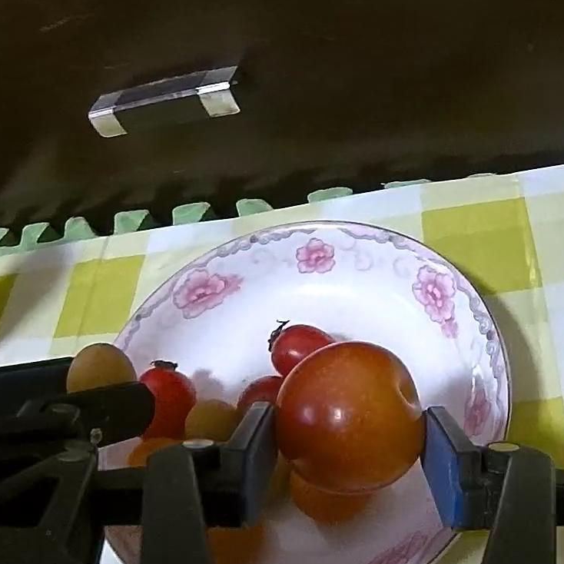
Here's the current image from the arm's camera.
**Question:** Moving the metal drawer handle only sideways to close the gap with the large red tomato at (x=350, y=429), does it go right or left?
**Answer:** right

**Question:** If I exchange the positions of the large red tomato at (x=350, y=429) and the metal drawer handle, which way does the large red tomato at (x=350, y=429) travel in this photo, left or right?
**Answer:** left

